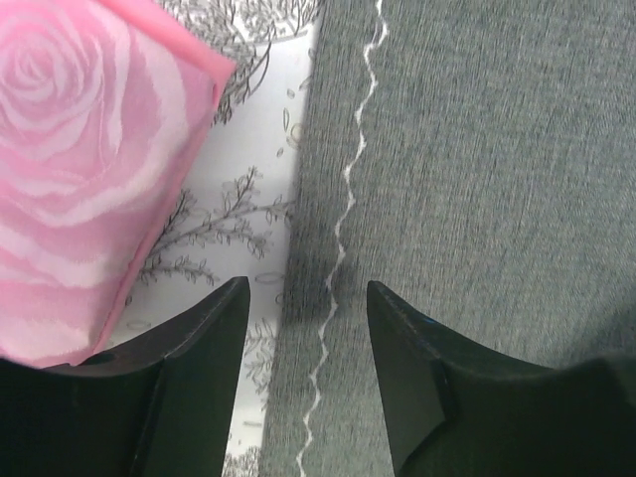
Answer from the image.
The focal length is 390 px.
Operator: Where along the depth axis is the surface at (434, 220), counting from the camera? [cm] Just the number.
Robot: 16.2
Operator: How far does the camera sit from the napkin located at (94, 169)? [cm] Just the number.
Robot: 11.9
Operator: Could you estimate how far the surface at (136, 403) is from the camera? [cm] Just the number.
Robot: 5.4
